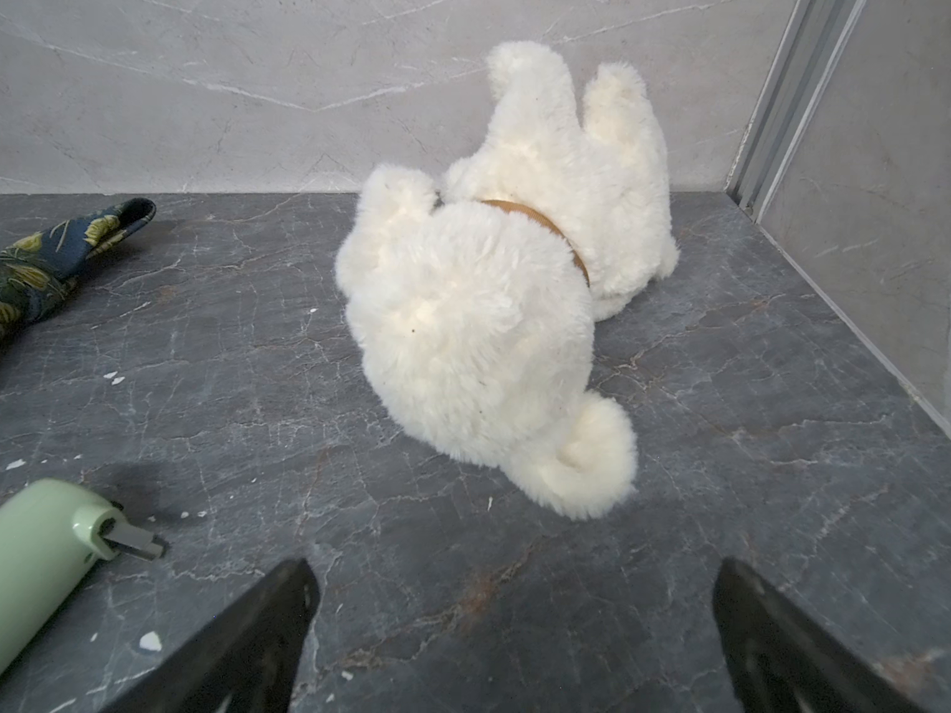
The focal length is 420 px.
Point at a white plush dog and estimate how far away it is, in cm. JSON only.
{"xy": [480, 288], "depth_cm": 15.3}
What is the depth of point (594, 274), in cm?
22.4
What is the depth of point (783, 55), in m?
0.377
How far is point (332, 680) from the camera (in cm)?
14.8
